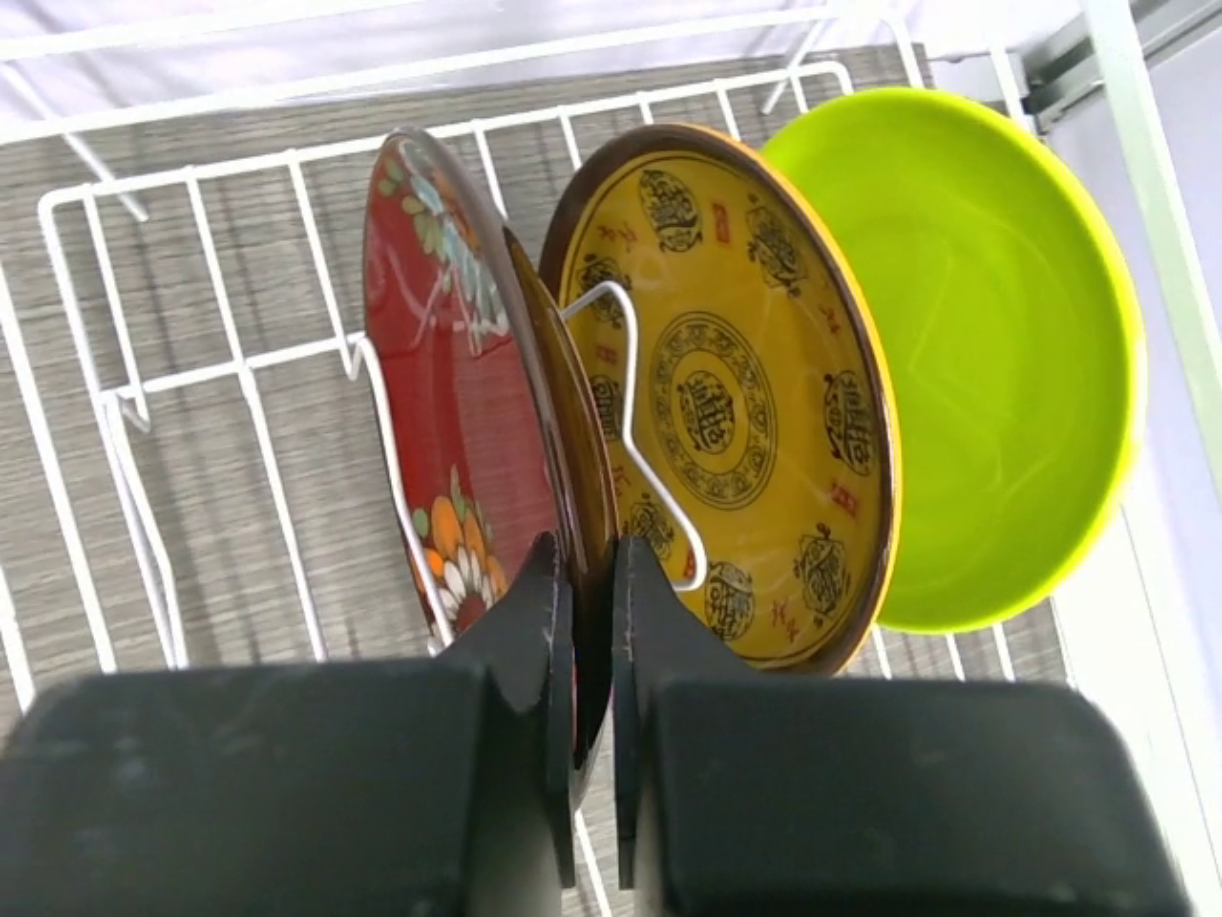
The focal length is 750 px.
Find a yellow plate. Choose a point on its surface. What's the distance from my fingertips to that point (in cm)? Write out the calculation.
Where the fingertips would meet: pixel (599, 548), depth ~ 14.9 cm
Yellow plate: pixel (766, 411), depth ~ 19.0 cm
Forward = object depth - fingertip depth = 19.0 - 14.9 = 4.1 cm
Right of the fingertips ~ 4.2 cm
Down from the fingertips ~ -3.0 cm
Straight-line distance = sqrt(forward**2 + right**2 + down**2) = sqrt(4.1**2 + 4.2**2 + (-3.0)**2) = 6.6 cm
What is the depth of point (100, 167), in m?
0.236
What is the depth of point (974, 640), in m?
0.304
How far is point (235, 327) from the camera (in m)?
0.247
